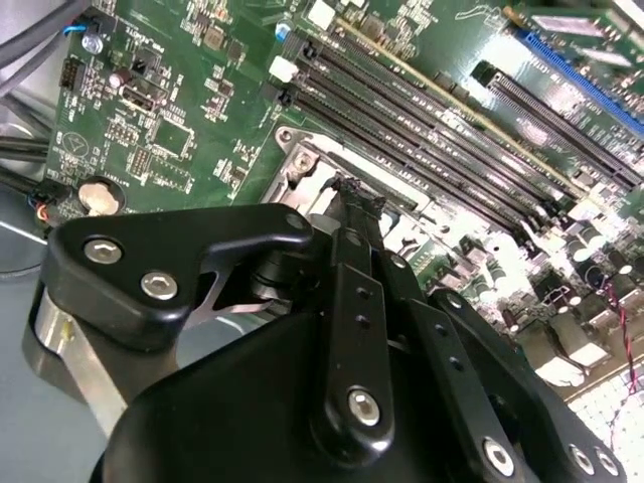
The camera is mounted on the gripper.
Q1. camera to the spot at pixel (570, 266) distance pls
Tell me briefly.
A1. Around 21.7 centimeters.

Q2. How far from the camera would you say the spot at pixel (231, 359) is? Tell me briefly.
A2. Roughly 6.9 centimeters.

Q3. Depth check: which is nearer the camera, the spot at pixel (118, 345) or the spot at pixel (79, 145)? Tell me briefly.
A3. The spot at pixel (118, 345), I think.

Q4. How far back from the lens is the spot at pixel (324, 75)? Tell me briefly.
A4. 16.4 centimeters from the camera.

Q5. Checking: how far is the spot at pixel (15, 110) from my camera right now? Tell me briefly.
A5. About 19.5 centimeters.

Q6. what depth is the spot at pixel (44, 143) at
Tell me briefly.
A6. I'd estimate 20.5 centimeters.

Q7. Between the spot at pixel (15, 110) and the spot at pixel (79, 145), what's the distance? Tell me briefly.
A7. Just about 4.0 centimeters.

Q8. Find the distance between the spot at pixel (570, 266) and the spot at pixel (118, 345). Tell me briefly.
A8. I get 22.7 centimeters.

